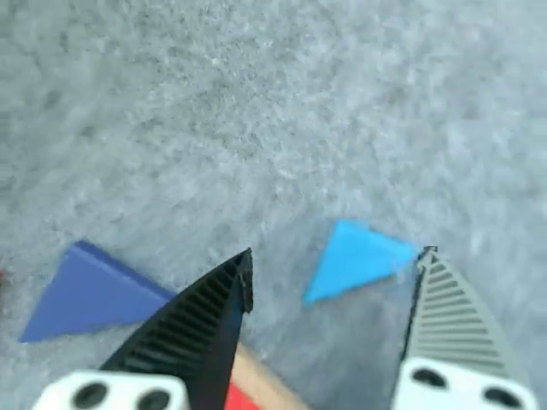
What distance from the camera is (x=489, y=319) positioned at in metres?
0.085

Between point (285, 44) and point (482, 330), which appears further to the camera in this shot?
point (285, 44)

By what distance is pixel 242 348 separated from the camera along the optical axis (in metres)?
0.155

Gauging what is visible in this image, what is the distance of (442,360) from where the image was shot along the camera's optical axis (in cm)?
7.6

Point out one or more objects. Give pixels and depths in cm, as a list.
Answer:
- light blue triangle [355, 257]: 14.4 cm
- dark blue triangle [86, 295]: 14.5 cm

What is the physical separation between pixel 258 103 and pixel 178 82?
0.099 feet

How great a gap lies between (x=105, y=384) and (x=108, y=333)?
0.094m

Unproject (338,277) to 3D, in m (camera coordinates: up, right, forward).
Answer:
(-0.027, 0.024, 0.145)

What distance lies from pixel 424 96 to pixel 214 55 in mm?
76

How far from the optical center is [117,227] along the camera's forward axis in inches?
5.92

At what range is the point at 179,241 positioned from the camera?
151mm

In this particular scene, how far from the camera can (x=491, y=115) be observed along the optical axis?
139mm

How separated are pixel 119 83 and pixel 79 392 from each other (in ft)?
0.351

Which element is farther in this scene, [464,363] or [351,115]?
[351,115]

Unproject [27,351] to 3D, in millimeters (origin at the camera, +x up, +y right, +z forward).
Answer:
(-61, -102, 160)

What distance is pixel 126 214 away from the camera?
14.9cm

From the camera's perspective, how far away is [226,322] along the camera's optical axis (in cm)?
10.3

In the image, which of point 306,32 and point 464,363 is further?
point 306,32
